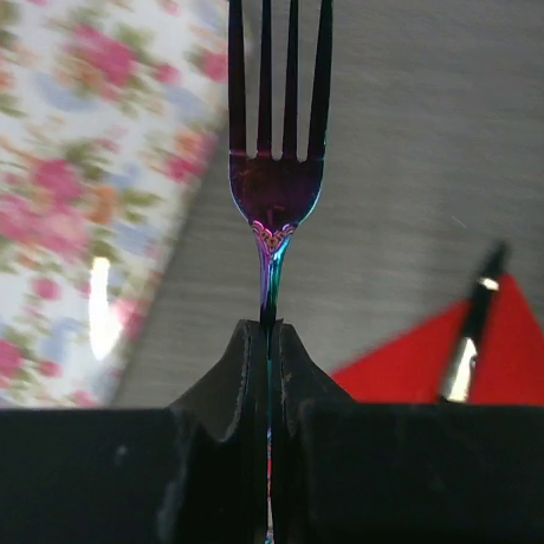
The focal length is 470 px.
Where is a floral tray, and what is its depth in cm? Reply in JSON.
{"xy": [59, 112], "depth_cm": 28.1}
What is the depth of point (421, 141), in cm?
28.0
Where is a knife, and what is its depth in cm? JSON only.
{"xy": [461, 363], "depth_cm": 29.9}
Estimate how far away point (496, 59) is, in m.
0.272
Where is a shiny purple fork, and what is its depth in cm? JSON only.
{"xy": [274, 192], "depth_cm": 13.3}
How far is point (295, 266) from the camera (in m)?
0.295
